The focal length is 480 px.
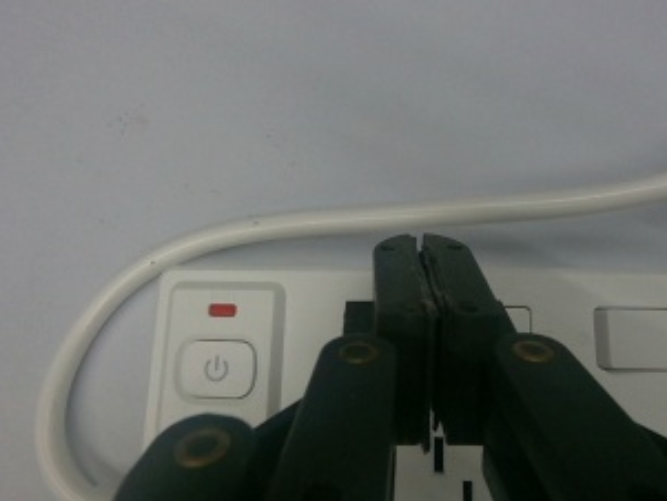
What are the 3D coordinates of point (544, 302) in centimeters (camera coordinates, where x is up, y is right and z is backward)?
(-1.1, 4.6, -10.2)

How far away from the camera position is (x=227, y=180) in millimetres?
149

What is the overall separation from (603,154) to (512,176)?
0.087ft

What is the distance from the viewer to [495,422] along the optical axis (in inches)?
2.65

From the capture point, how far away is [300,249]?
137 millimetres

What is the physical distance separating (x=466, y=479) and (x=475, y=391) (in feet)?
0.075

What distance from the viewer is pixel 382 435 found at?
0.181 feet

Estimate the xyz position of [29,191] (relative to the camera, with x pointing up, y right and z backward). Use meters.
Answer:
(0.019, -0.096, -0.161)

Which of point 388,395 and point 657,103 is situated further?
point 657,103

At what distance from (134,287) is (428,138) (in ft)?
0.312

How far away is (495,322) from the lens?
0.070m

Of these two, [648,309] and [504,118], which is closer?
[648,309]

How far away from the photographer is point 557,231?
129 mm

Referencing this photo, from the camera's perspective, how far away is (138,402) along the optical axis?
0.139 metres

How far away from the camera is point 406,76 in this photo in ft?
0.478

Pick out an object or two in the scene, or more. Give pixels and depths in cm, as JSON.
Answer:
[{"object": "power button", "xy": [218, 369], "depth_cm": 11.1}]

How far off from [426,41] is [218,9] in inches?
2.77

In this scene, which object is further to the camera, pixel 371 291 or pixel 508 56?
pixel 508 56
